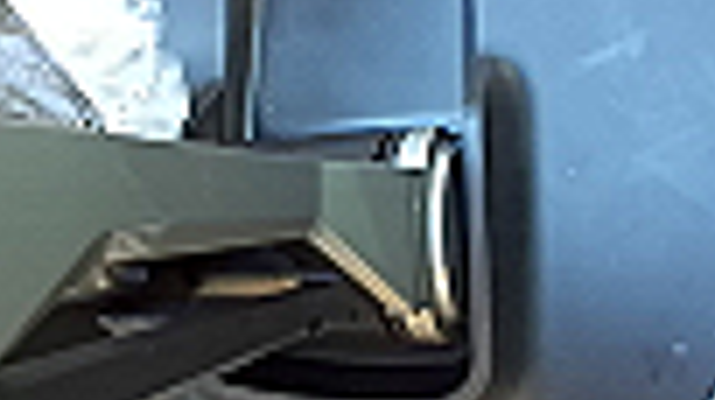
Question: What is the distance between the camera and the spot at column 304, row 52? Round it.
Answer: 49 centimeters.

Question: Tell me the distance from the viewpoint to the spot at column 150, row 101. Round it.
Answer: 37 centimeters.

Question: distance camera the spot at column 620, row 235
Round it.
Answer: 36 centimeters.

